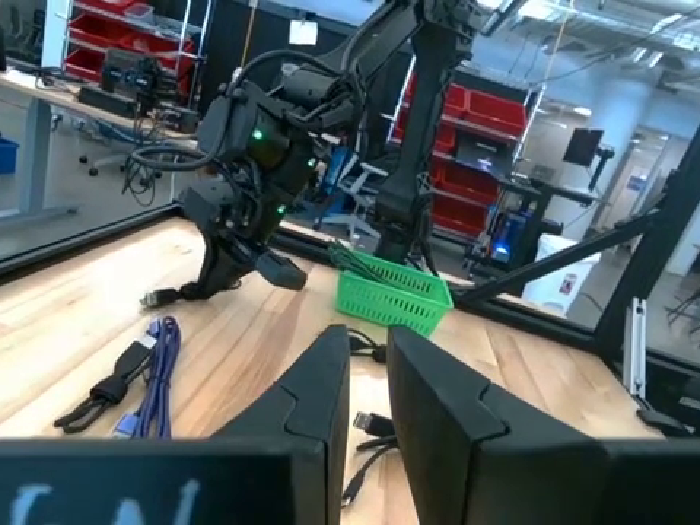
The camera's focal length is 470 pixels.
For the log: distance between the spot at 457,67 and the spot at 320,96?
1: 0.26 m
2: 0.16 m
1: 0.26 m
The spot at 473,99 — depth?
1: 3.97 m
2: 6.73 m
1: 3.97 m
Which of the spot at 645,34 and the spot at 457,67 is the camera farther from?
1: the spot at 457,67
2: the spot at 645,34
2: the spot at 645,34
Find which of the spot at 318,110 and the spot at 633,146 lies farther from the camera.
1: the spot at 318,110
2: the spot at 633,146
2: the spot at 633,146
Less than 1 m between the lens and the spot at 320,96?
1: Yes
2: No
1: Yes
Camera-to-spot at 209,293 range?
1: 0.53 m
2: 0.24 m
1: 0.53 m
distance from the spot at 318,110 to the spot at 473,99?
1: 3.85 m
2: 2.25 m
1: 3.85 m
